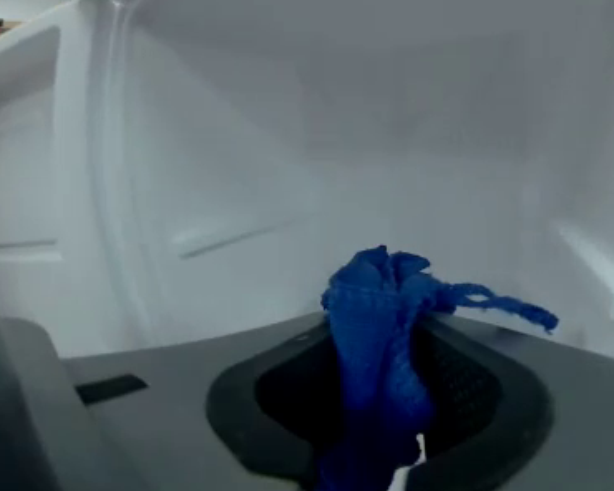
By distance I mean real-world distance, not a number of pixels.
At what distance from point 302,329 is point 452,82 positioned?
0.192 metres

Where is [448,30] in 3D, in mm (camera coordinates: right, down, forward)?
(96, -159, 122)

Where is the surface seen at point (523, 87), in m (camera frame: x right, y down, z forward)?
(0.149, -0.109, 0.109)

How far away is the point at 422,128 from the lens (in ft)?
0.564

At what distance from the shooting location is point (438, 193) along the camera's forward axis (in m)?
0.186

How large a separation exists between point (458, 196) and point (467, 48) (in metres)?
0.121

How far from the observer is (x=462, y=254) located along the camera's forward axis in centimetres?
19.3

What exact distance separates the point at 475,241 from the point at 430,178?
0.223 ft

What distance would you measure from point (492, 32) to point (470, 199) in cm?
13.6

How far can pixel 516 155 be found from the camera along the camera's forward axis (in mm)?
134

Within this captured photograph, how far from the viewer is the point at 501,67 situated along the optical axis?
0.112 meters

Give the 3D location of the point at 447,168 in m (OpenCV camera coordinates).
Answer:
(0.111, -0.060, 0.173)

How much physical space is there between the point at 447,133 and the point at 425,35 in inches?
3.26

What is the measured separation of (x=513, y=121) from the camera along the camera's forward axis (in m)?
0.125

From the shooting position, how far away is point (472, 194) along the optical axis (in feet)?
0.554

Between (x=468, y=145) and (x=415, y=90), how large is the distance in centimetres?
6.3

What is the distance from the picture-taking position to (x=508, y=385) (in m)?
0.047

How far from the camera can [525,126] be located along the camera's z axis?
0.398 feet
